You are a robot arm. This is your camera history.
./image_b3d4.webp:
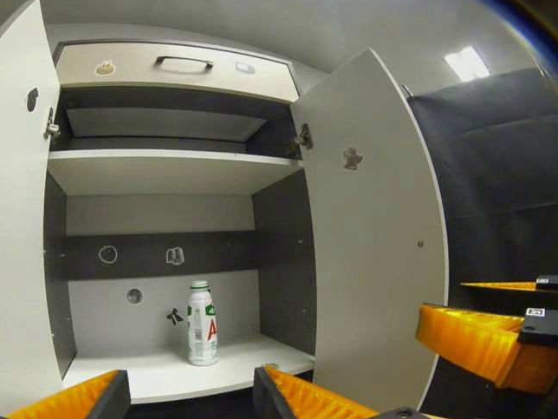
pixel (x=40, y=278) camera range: 10in
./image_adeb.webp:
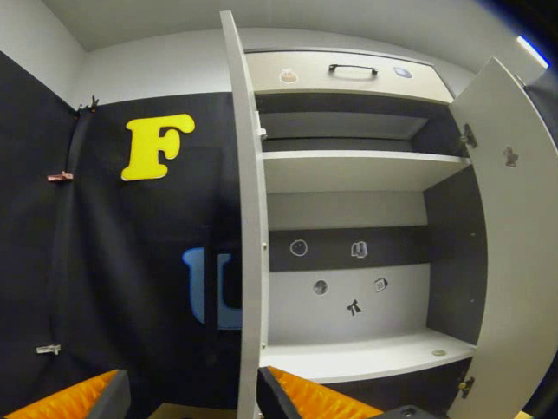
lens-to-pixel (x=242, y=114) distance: 9in
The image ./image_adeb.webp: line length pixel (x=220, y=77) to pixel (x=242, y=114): 45in
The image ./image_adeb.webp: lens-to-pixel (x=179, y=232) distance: 37in
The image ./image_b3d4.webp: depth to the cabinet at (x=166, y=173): 21in
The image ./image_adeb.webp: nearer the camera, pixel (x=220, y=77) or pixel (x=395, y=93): pixel (x=395, y=93)
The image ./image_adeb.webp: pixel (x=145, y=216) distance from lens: 36in
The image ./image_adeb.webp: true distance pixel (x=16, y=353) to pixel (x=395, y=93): 51in
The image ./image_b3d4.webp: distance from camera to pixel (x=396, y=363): 13in
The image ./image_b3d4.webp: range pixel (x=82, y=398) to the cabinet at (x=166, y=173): 20in
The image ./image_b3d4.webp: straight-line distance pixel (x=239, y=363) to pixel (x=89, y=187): 22in
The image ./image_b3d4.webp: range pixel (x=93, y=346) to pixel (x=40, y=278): 14in
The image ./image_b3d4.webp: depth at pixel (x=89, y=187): 20in
